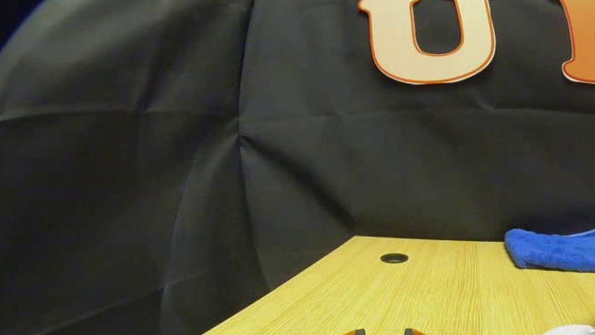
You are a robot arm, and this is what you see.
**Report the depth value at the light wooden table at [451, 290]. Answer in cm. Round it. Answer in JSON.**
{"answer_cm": 34}

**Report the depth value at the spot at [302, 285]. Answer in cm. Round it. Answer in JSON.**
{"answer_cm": 42}

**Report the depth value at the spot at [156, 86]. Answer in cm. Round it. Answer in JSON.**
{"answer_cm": 51}

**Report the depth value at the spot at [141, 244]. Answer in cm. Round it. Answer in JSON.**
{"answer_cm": 46}

